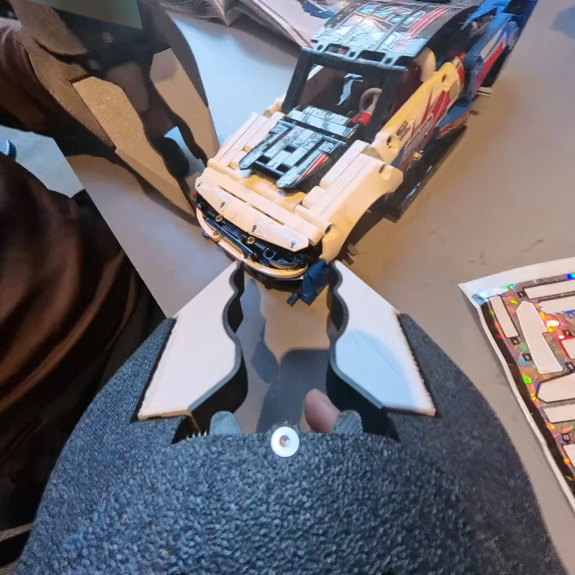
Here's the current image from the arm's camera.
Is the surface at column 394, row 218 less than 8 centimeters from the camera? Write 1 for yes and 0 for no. 0
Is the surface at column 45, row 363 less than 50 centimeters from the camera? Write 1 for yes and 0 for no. 1
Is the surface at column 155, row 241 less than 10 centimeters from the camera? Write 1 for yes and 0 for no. 0
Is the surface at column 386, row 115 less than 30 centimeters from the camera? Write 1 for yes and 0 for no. 1
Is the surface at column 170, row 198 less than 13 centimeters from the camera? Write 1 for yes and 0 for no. 0
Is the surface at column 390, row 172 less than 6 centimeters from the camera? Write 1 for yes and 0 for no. 0
